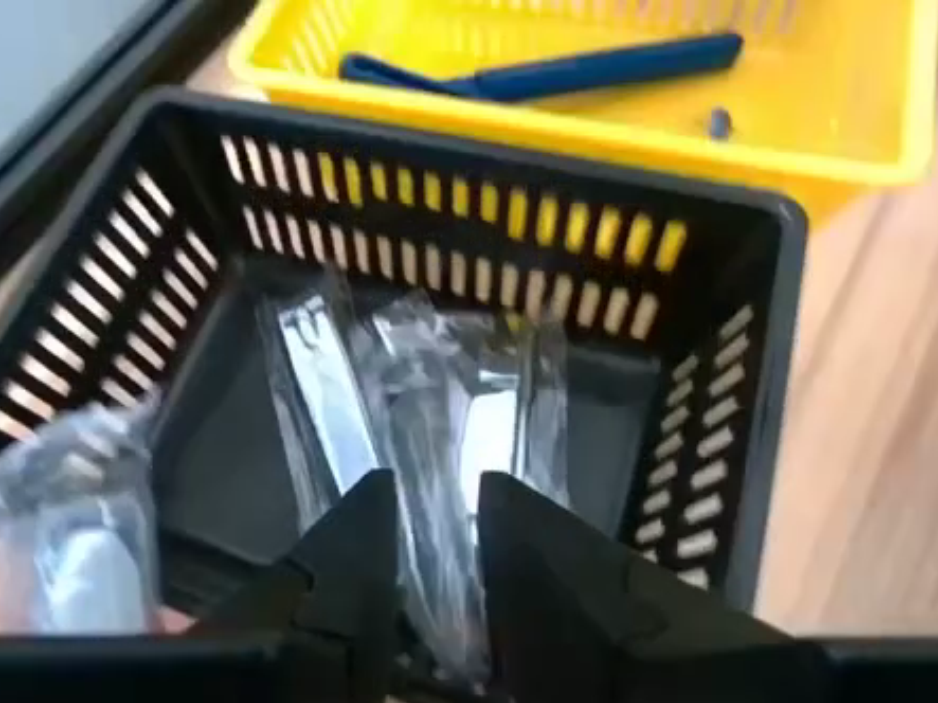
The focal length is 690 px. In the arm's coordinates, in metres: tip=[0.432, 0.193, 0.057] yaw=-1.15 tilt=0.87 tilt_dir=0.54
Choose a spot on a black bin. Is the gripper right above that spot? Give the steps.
Black bin: at (731, 382)
Going straight down, the gripper lands at: (453, 567)
Error right in the picture ≈ 0.056 m
Error up in the picture ≈ 0.029 m
Picture right, in the arm's axes = (cos(yaw), sin(yaw)) = (cos(-1.15), sin(-1.15)) = (0.408, -0.913)
Picture up, in the arm's axes = (-sin(yaw), cos(yaw)) = (0.913, 0.408)
Move = error right × picture right + error up × picture up = 0.056 × (0.408, -0.913) + 0.029 × (0.913, 0.408) = (0.049, -0.039) m
Goal = tip + move = (0.432, 0.193) + (0.049, -0.039) = (0.481, 0.154) m
Length of the move = √(0.049² + (-0.039)²) = 0.063 m
Lined up (within 0.02 m)? 0.063 ≥ 0.02, so no
